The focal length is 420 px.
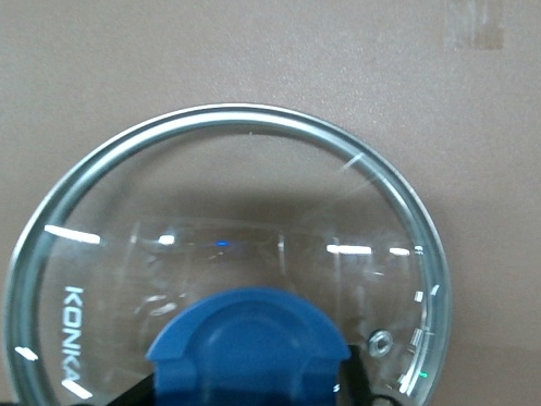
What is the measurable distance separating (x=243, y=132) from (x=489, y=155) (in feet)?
0.334

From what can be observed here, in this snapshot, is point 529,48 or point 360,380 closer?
point 360,380

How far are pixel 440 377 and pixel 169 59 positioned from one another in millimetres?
179

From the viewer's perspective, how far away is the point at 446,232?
174 millimetres

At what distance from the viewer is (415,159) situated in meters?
0.172

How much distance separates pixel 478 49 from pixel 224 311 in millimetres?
140

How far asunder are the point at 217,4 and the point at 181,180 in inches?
2.86

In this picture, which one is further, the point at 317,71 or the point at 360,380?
the point at 317,71

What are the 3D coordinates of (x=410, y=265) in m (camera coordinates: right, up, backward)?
(0.059, -0.026, -0.174)

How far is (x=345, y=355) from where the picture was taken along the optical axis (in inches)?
5.08

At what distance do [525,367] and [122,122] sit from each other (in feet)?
0.668

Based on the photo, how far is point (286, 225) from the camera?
0.178 m

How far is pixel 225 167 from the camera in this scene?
0.177 metres

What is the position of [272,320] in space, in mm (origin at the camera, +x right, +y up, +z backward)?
(1, -36, -128)

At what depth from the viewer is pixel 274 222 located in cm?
17.9

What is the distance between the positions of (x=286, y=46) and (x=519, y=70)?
9.4 centimetres

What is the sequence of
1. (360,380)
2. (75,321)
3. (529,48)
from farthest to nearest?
(75,321)
(529,48)
(360,380)

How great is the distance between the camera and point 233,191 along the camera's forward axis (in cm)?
17.8

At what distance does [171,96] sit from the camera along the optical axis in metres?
0.177

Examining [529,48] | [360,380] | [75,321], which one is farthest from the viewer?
[75,321]

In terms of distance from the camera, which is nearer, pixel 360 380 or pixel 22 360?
pixel 360 380

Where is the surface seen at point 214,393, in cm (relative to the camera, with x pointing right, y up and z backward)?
(-1.6, -5.6, -12.4)

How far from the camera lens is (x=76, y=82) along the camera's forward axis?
180 mm
